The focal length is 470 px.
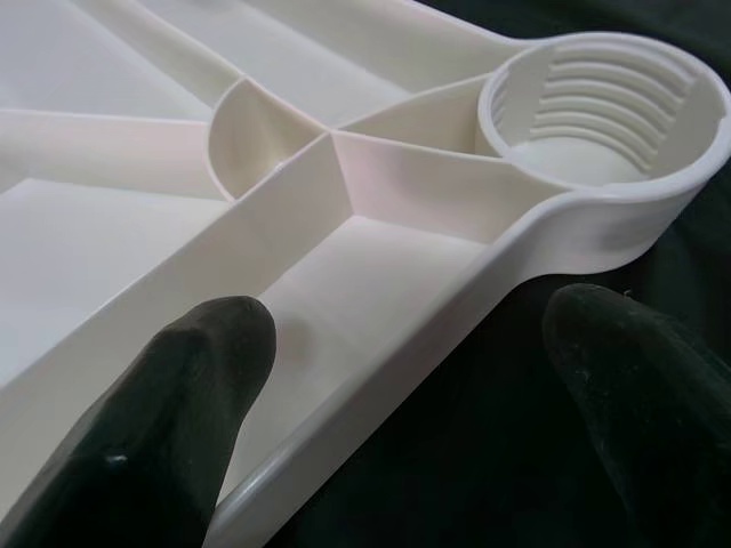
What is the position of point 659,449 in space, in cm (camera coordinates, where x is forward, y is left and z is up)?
(6.4, -4.0, -2.4)

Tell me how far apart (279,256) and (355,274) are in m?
0.03

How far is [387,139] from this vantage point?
14.3cm

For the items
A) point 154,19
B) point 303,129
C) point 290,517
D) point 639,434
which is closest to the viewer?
point 639,434

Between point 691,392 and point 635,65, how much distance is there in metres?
0.11

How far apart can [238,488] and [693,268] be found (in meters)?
0.13

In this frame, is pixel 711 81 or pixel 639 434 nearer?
pixel 639 434

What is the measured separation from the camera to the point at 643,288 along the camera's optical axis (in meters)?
0.13

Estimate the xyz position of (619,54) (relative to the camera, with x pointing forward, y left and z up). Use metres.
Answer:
(0.131, -0.071, 0.063)

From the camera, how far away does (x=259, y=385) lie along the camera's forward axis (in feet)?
0.30

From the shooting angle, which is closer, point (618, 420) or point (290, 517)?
point (618, 420)

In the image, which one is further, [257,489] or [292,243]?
[292,243]

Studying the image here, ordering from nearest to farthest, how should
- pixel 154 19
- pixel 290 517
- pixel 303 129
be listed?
pixel 290 517, pixel 303 129, pixel 154 19

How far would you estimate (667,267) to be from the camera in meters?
0.13

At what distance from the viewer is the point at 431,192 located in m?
0.14

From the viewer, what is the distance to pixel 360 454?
11.4 cm

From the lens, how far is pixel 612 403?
0.07 metres

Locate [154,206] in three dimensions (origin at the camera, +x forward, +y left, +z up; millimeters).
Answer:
(175, 82, 26)

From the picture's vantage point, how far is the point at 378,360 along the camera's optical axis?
0.09m

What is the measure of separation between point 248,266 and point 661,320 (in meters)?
0.11

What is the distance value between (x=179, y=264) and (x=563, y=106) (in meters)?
0.13

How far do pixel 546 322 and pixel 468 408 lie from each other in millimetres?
31

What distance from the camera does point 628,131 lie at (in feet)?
0.47
